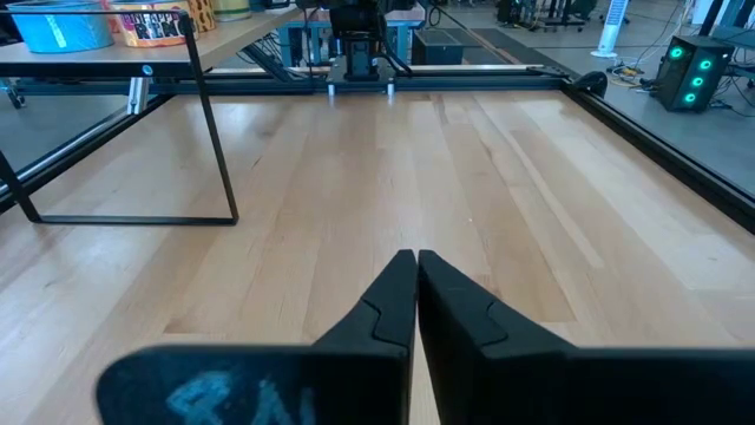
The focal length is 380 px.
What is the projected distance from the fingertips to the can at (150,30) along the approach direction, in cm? 25.2 centimetres or so.
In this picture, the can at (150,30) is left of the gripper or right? Left, I think.
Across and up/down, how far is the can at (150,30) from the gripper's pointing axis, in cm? The gripper should go 20.2 centimetres to the left and 8.4 centimetres up.
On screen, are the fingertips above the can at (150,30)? No.
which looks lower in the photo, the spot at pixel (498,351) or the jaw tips The spot at pixel (498,351) is lower in the photo.
